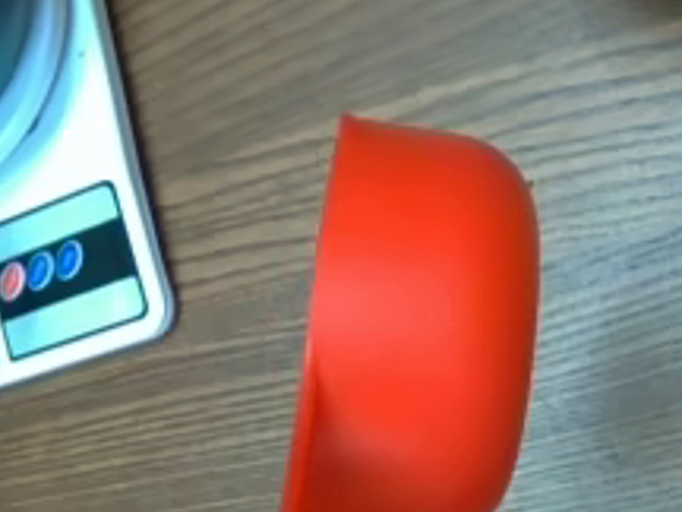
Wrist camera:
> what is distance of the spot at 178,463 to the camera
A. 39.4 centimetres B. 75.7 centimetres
A. 39.4 centimetres
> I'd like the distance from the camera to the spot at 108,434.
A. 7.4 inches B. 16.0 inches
B. 16.0 inches
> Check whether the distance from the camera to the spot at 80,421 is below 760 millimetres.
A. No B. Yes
B. Yes
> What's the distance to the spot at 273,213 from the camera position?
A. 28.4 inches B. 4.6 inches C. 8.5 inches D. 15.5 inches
D. 15.5 inches
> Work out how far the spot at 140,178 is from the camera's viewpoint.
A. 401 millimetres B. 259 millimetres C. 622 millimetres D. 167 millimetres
A. 401 millimetres
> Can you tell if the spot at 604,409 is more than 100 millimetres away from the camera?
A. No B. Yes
B. Yes
